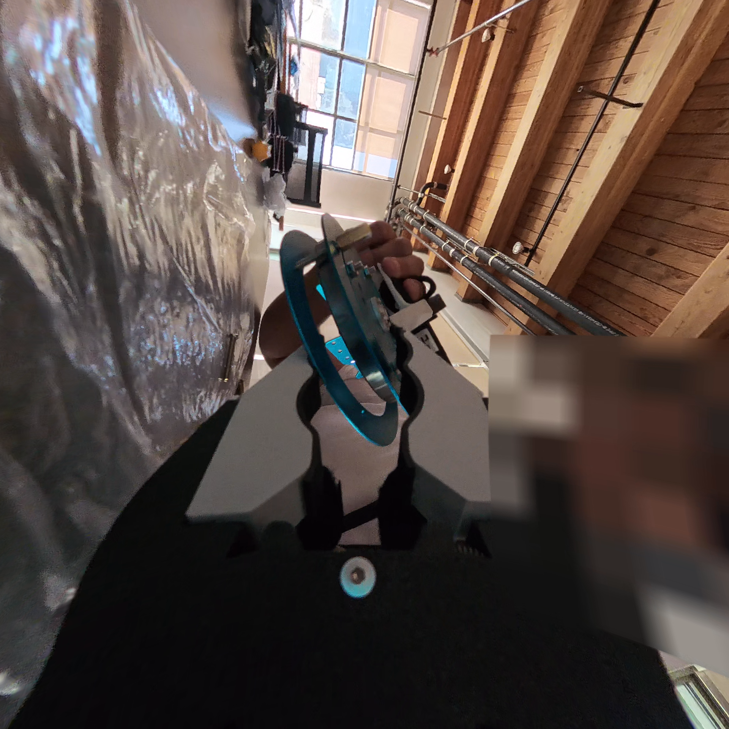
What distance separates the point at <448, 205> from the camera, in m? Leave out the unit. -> 4.621
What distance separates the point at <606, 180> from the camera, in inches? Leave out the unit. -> 94.1
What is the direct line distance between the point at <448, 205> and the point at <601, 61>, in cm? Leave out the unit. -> 207.4
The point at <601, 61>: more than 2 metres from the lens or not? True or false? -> true
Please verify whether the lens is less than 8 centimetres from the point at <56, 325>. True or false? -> true
